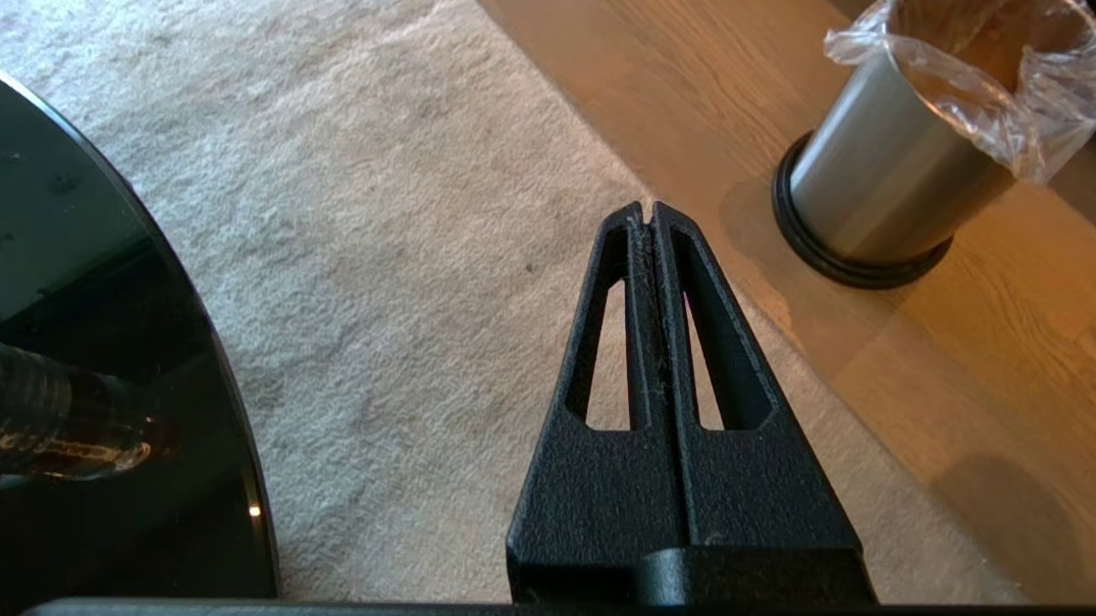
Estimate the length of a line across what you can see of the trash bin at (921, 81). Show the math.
True span ≈ 21.1 cm
Edges: (868, 10), (1003, 190)
Span in pixels = √((1003 − 868)² + (190 − 10)²) = 225 px
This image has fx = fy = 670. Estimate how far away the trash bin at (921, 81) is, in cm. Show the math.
Depth = focal length × true span / span in pixels = 670 × 21.1 / 225 = 62.8 cm
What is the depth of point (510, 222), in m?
0.83
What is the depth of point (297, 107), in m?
0.90
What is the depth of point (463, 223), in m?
0.83
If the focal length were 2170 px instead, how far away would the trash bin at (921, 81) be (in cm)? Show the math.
Depth = focal length × true span / span in pixels = 2170 × 21.1 / 225 = 203.5 cm
